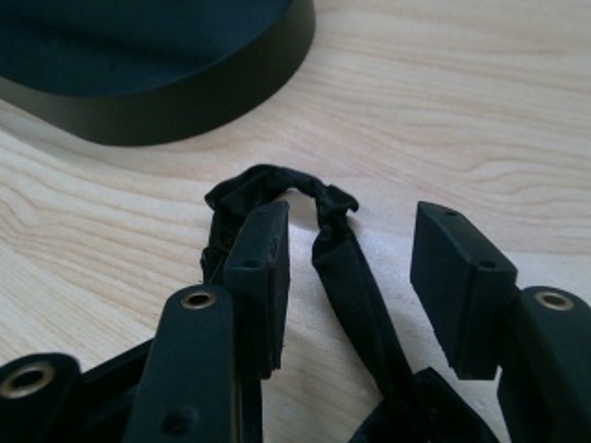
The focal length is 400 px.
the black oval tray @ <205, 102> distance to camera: 16.6 centimeters
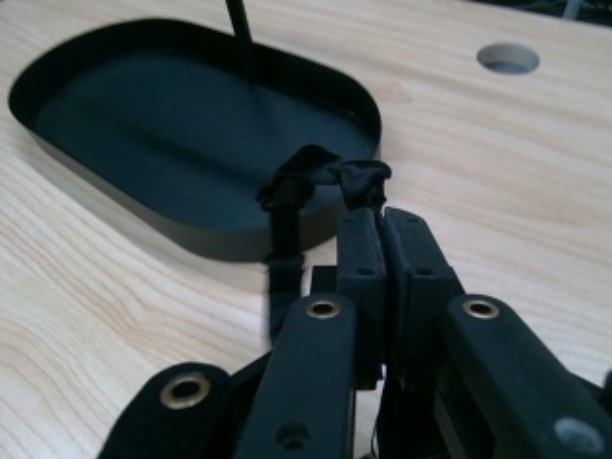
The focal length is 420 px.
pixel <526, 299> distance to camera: 19.5 centimeters
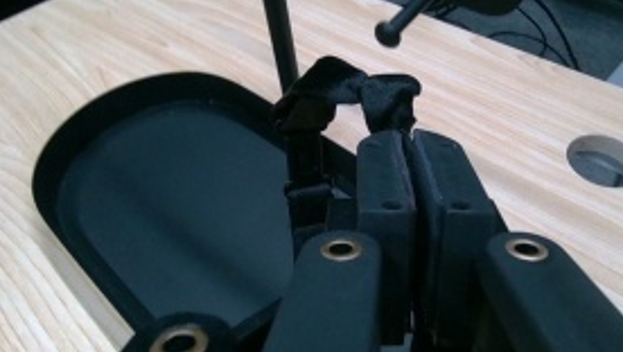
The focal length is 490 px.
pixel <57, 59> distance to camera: 47.2 centimeters
